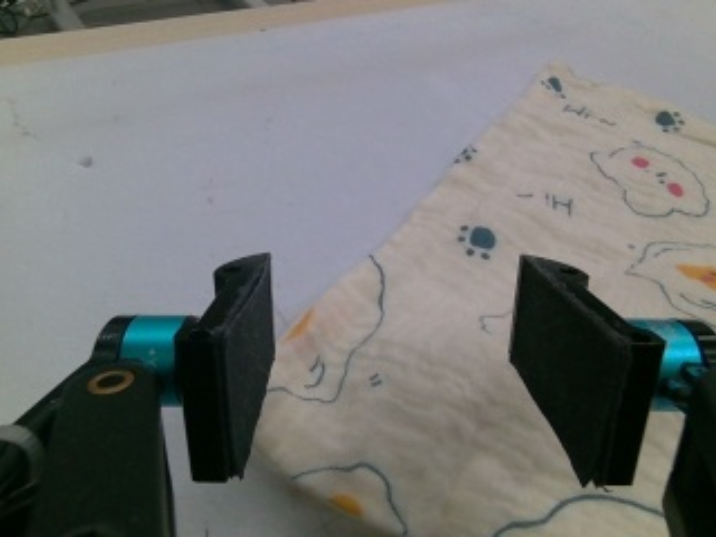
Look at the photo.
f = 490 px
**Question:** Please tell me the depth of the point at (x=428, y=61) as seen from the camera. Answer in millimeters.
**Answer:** Looks like 296 millimeters.

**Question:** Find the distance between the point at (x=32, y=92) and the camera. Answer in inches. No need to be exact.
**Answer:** About 9 inches from the camera.

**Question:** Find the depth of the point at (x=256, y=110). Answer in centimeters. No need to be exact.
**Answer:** I'd estimate 24 centimeters.

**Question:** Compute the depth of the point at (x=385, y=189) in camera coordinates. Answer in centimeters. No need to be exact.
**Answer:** Estimated at 22 centimeters.

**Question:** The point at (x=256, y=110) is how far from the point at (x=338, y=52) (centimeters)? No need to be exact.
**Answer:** They're about 8 centimeters apart.

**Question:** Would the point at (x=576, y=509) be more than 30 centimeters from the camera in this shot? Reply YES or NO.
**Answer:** NO

